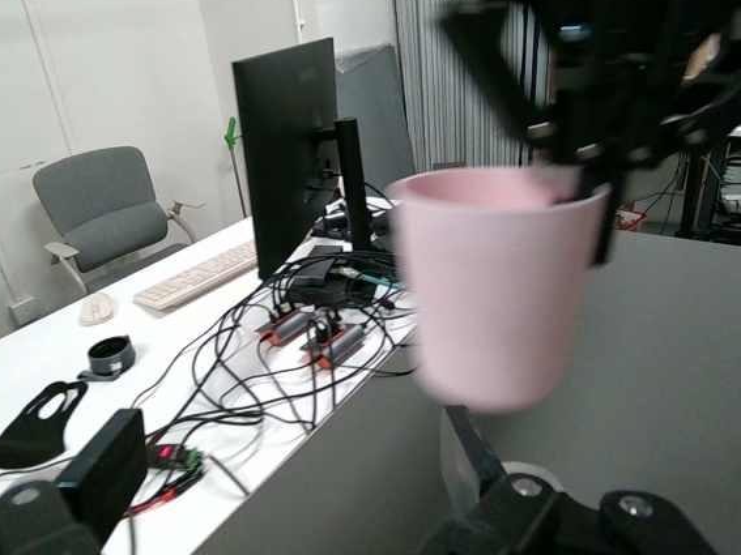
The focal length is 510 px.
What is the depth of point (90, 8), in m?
2.050
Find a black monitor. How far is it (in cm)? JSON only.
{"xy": [285, 149], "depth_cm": 80.0}
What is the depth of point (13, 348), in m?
0.967
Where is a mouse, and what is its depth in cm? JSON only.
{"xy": [97, 310], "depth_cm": 104.3}
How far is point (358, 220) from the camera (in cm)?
98.3
